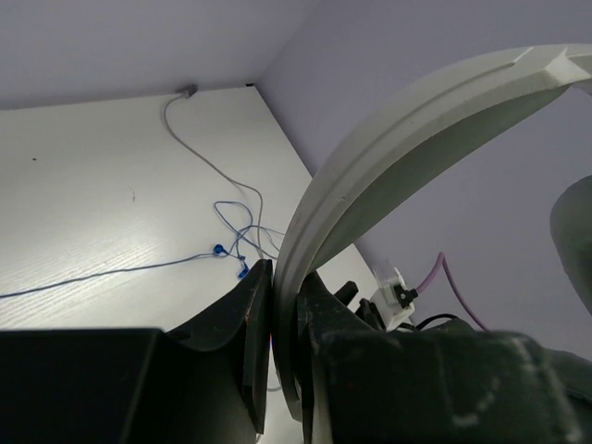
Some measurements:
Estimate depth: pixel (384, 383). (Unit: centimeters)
Looks like 3.1 cm.
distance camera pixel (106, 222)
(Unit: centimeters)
Maybe 56.0 cm.
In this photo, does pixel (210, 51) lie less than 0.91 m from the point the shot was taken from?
yes
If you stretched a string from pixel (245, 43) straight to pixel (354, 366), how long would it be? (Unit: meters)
approx 0.838 m
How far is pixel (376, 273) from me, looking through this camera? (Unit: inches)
About 17.5 in.
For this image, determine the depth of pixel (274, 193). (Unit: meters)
The depth is 0.823 m.
